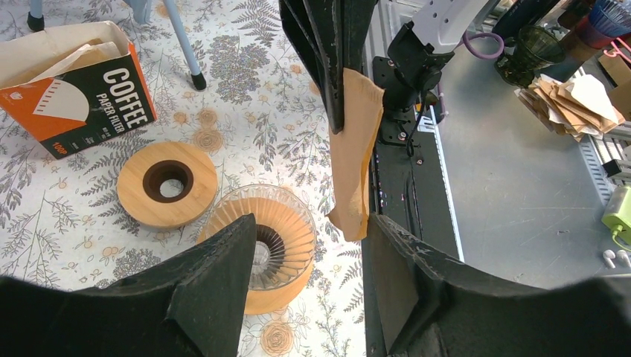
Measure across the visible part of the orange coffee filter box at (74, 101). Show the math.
Physical span ≈ 14.3 cm
Edges: (51, 27), (89, 146)
Span in the image = √((89 − 51)² + (146 − 27)²) = 125 px
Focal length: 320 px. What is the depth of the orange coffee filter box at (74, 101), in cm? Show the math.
Distance from the camera = focal length × physical span / span in the image = 320 × 14.3 / 125 = 36.6 cm
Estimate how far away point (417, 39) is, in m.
0.455
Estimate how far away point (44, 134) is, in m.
0.371
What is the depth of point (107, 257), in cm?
37.8
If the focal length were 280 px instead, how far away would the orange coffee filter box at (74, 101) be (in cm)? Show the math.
Distance from the camera = focal length × physical span / span in the image = 280 × 14.3 / 125 = 32.0 cm
